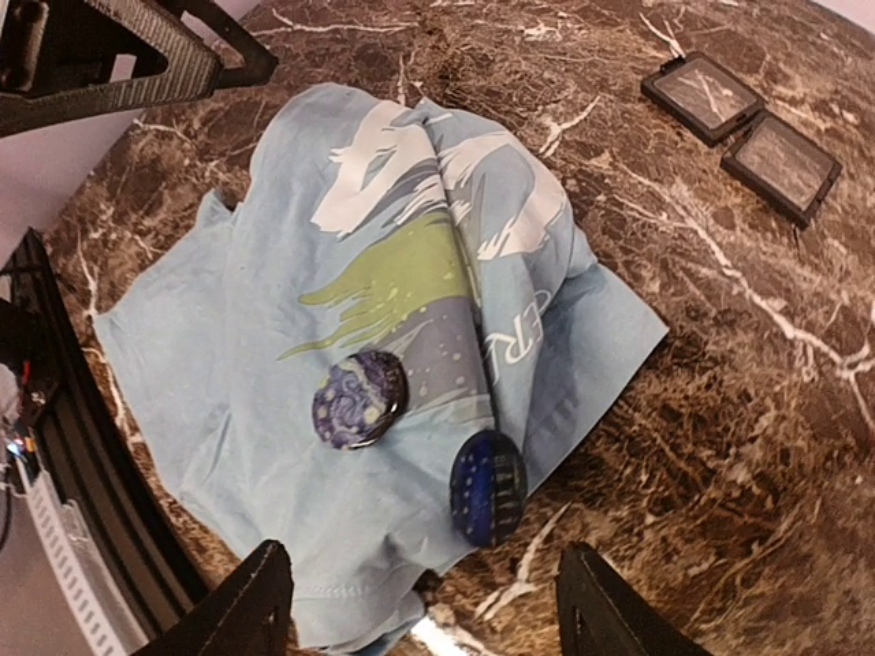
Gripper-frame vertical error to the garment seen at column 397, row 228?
3.6 cm up.
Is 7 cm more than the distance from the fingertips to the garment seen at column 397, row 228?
No.
